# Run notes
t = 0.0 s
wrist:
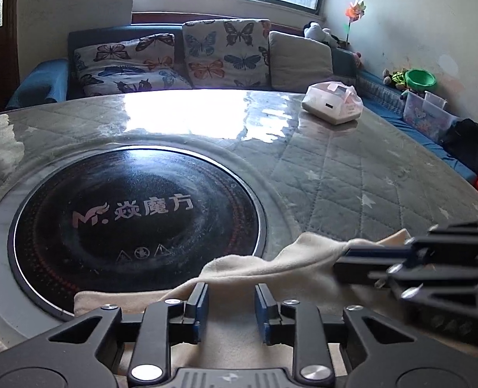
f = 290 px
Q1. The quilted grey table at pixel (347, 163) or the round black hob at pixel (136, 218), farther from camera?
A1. It's the quilted grey table.

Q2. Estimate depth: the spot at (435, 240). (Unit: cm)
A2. Roughly 16 cm.

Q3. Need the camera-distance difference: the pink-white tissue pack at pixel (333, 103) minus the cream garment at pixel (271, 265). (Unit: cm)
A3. The gap is 32 cm.

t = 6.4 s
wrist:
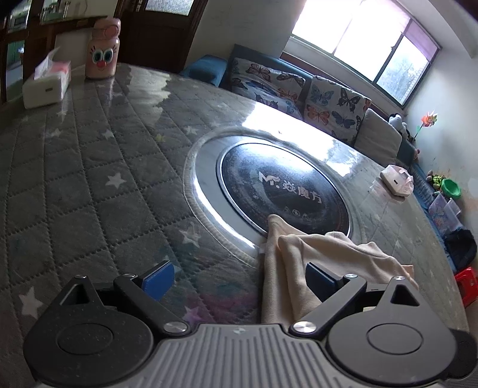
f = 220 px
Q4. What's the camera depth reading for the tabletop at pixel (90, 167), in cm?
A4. 22 cm from the camera.

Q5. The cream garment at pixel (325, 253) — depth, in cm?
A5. Close to 24 cm.

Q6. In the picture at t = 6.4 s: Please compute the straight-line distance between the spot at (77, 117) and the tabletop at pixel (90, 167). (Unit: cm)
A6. They're about 14 cm apart.

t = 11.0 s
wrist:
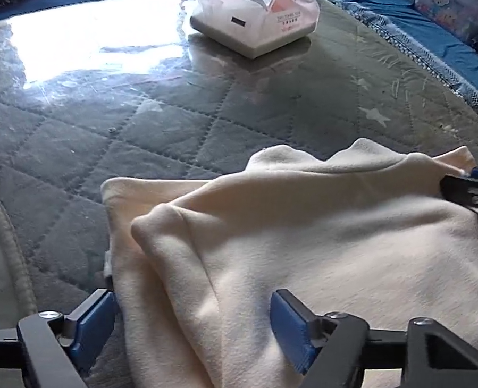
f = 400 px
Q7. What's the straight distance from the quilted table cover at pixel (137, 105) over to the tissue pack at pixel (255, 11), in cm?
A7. Just about 15 cm.

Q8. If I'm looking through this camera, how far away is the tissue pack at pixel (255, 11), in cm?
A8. Estimated at 33 cm.

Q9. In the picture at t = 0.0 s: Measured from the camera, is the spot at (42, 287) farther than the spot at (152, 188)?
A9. no

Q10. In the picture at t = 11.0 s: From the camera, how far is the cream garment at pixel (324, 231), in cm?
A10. About 21 cm.

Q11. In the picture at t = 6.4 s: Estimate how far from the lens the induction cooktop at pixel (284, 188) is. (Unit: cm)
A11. About 33 cm.

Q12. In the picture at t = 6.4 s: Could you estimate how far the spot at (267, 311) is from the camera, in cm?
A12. That's 18 cm.

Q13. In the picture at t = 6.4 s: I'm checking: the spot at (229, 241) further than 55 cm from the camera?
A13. no

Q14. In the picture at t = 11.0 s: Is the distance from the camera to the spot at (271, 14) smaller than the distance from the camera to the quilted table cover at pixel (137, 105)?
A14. no

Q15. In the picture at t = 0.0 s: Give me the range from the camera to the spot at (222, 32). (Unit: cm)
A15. Close to 168 cm.

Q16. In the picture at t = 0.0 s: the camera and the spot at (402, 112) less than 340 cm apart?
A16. yes

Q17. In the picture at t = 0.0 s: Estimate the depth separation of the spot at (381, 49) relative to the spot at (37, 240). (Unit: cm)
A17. Approximately 200 cm.

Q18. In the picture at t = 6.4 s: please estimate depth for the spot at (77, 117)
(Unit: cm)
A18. I'd say 26 cm.

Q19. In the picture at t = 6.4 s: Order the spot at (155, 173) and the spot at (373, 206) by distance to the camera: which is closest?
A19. The spot at (155, 173).

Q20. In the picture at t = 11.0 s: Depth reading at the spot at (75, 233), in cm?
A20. 20 cm from the camera.

